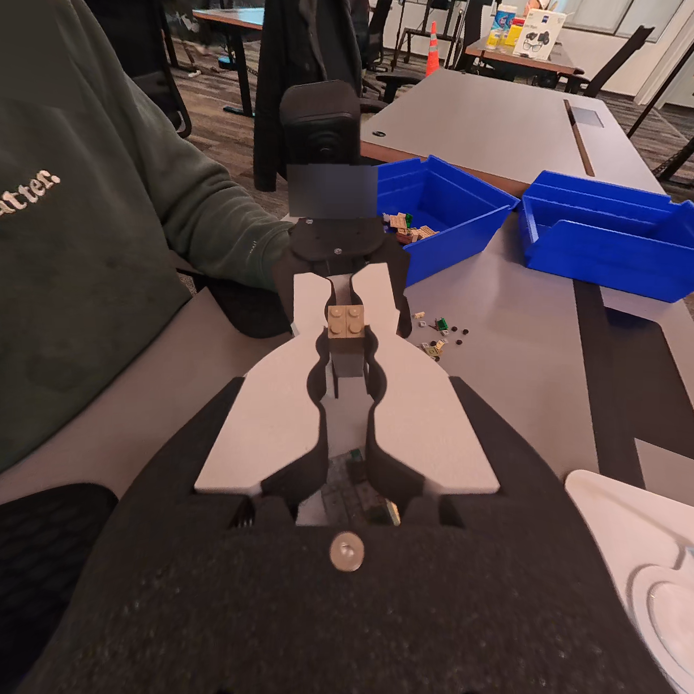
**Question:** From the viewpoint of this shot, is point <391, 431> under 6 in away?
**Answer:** Yes

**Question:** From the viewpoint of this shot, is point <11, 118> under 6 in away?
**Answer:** No

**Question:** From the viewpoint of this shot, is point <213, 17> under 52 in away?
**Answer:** No

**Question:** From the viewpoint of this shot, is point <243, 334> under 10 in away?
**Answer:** No

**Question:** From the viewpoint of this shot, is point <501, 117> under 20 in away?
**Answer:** No

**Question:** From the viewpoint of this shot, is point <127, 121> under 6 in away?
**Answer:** No

